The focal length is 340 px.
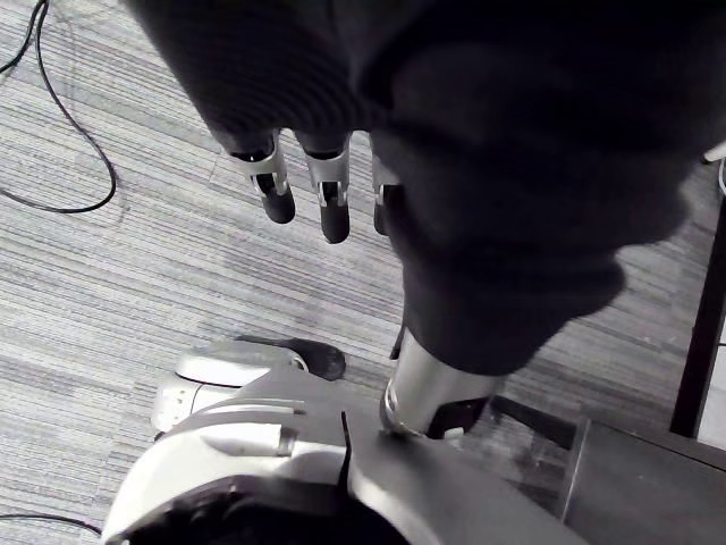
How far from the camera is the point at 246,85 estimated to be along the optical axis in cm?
7.3

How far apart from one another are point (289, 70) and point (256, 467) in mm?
81

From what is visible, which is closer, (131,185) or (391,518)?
(391,518)

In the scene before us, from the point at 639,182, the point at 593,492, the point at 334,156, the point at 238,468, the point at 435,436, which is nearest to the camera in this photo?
the point at 639,182

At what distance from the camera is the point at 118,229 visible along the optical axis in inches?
20.47

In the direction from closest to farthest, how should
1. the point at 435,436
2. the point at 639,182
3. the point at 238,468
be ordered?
1. the point at 639,182
2. the point at 238,468
3. the point at 435,436

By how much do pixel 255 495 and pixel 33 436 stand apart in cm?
66.9

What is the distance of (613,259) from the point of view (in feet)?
0.20

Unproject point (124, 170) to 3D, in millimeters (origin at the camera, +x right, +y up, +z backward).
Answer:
(-374, 173, -521)

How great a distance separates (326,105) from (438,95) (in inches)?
1.41

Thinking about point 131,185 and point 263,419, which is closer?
point 263,419

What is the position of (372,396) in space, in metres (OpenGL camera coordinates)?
(0.002, -0.192, -0.592)

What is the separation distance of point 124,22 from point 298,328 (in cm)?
53.5

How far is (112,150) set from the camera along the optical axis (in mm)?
517

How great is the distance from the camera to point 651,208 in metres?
0.05

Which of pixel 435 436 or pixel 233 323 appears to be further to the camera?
pixel 233 323

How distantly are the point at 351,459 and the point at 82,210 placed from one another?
0.56 metres

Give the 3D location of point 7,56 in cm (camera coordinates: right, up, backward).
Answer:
(-53.2, 33.5, -48.7)

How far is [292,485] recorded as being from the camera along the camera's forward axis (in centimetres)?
7.1

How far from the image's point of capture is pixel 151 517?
6.2 centimetres

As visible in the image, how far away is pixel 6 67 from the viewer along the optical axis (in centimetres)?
48.7

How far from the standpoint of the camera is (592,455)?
40.6 cm

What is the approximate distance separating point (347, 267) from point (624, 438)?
425 mm
